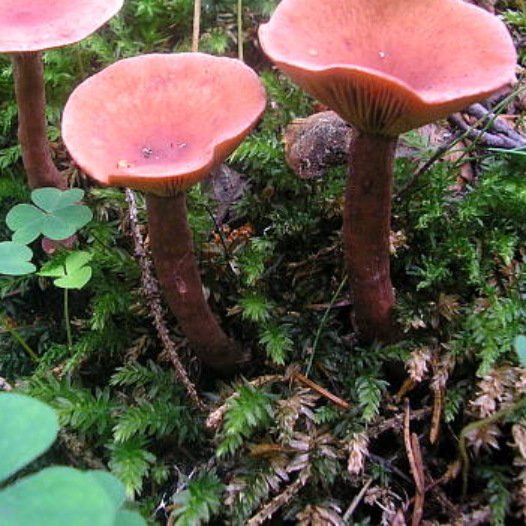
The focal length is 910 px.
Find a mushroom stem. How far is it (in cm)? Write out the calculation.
Position in the image: (370, 234)
Edges: (366, 132), (372, 339)
Apparent span = sqrt((372 - 366)**2 + (339 - 132)**2) = 207 px
Actual span ~ 4.4 cm
Distance = focal length * actual span / apparent span = 910 * 4.4 / 207 = 19.3 cm
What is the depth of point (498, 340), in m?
0.192
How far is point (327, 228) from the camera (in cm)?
22.5
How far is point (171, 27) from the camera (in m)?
0.260
